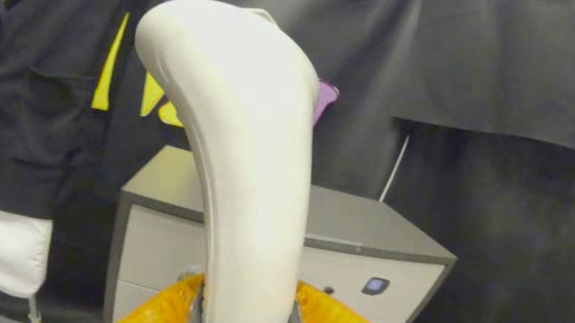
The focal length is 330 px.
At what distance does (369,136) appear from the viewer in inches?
41.91

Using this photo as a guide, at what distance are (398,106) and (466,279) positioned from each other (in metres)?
0.64

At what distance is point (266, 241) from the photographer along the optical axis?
0.11m

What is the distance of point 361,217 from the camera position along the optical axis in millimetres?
598

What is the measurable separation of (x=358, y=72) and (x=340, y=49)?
0.11m

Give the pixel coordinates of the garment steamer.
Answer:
(242, 183)

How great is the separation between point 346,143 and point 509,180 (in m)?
0.57

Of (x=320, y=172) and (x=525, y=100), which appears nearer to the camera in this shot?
(x=525, y=100)

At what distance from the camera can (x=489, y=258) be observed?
587 millimetres

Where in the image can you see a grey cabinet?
(350, 235)

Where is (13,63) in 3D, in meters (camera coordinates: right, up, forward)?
(-0.388, 0.159, 0.332)

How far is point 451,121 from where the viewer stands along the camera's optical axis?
2.526 feet

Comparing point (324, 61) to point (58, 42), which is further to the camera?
point (324, 61)

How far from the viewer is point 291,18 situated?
2.931ft

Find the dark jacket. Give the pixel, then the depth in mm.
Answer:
(36,60), 347 mm

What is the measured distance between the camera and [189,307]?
109 mm

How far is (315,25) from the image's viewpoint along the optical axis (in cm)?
92.9

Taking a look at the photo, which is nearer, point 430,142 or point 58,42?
point 58,42

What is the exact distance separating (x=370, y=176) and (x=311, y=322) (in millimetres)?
1012

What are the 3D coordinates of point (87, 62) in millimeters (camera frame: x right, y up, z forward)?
(-278, 159, 386)
